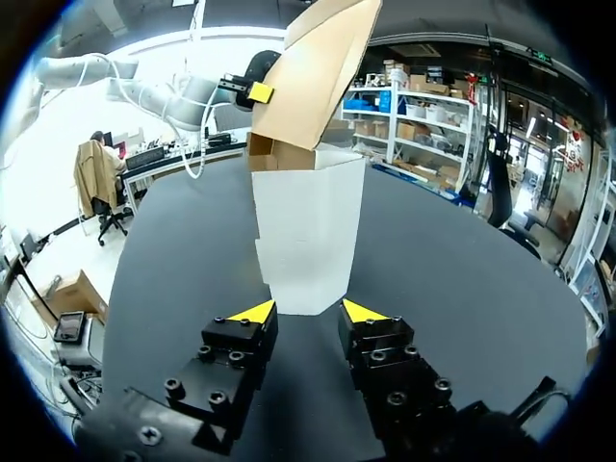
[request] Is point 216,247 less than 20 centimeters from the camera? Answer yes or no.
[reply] No.
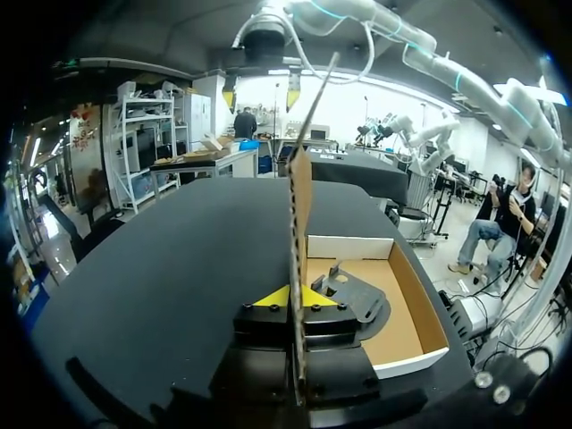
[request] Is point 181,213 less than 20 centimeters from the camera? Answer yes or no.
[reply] No.
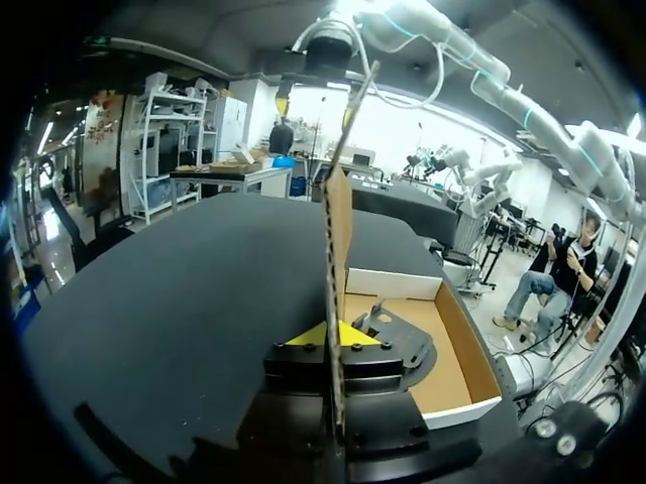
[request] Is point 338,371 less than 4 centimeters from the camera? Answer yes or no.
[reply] No.
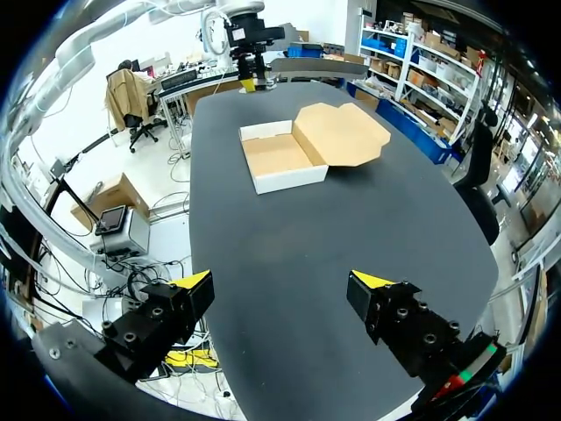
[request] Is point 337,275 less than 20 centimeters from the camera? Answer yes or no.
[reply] No.
